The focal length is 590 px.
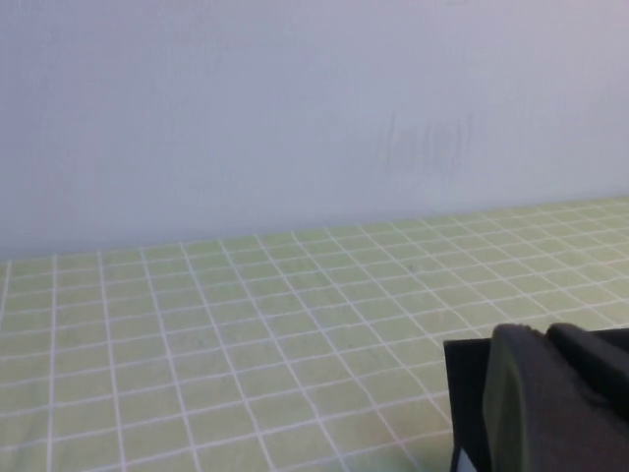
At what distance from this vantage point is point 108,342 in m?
0.54

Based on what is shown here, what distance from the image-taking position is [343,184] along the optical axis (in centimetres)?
76.6

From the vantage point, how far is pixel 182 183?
0.69m

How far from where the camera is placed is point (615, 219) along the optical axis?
85.3cm

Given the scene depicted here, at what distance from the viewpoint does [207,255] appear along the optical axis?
2.322ft

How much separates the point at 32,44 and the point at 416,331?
0.46 metres

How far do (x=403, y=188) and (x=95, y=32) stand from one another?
41.9 cm

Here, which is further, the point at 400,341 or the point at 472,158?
the point at 472,158

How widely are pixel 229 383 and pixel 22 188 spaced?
33.3cm

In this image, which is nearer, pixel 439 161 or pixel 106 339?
pixel 106 339

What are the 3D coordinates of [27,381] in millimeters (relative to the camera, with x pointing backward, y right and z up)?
(-487, -231, -112)

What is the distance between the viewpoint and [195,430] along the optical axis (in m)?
0.44

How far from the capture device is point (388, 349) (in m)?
0.54

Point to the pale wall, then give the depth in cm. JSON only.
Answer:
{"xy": [295, 109], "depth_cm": 69.7}

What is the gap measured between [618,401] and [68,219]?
0.67 metres

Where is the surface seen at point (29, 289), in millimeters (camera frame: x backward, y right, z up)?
(-621, -291, -47)

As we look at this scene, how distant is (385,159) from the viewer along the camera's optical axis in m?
0.77

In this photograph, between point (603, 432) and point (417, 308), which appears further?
point (417, 308)
